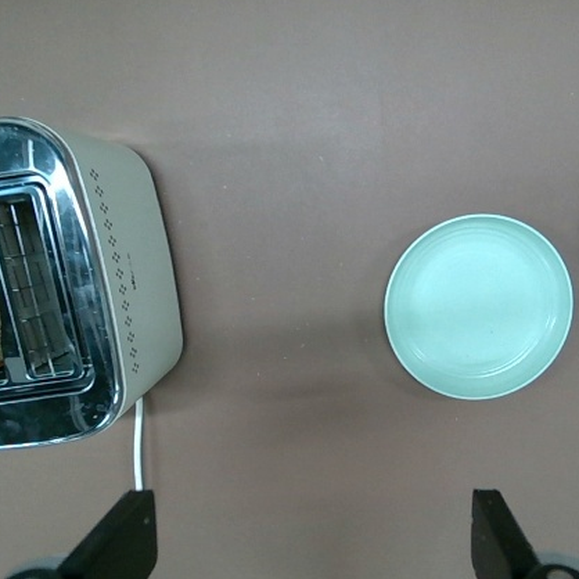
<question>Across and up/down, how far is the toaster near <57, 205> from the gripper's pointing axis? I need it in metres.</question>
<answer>Left: 0.20 metres and up: 0.11 metres.</answer>
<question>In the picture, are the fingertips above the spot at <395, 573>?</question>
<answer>Yes.</answer>
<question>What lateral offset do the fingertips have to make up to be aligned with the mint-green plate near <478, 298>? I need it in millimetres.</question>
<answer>Right: 149 millimetres.</answer>
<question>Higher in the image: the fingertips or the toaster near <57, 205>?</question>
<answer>The toaster near <57, 205>.</answer>
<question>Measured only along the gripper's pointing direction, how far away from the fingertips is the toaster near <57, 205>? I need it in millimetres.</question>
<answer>232 millimetres.</answer>
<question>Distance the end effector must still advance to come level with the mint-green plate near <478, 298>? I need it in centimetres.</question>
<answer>42 centimetres.</answer>
